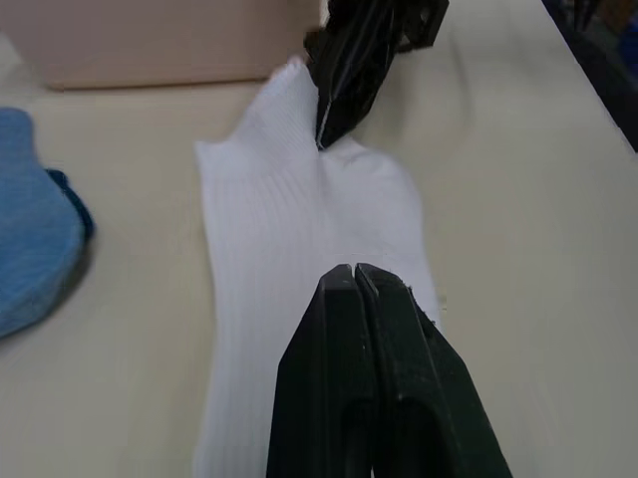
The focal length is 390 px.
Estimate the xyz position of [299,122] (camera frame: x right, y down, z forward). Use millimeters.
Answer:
(-8, -53, 180)

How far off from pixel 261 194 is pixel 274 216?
1.3 cm

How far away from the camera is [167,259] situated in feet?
0.56

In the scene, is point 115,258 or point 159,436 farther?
point 115,258

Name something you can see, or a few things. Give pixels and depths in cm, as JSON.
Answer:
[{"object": "sock", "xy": [299, 230], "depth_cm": 14.7}]

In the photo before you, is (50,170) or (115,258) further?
(50,170)

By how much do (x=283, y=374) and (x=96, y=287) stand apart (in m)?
0.13

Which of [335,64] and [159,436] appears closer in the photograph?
[159,436]

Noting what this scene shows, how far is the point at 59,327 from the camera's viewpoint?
152 millimetres

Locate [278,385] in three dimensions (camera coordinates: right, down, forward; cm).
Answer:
(-0.6, 2.3, 6.2)

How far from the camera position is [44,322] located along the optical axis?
0.15m

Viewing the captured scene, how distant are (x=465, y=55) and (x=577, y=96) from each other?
3.35 inches

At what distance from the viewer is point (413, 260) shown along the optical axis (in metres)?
0.15

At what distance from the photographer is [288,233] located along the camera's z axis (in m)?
0.15

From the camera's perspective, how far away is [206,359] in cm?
13.7

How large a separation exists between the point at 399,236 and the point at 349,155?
48mm

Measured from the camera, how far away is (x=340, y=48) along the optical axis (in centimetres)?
16.1

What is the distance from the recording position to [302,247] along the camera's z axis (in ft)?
0.47
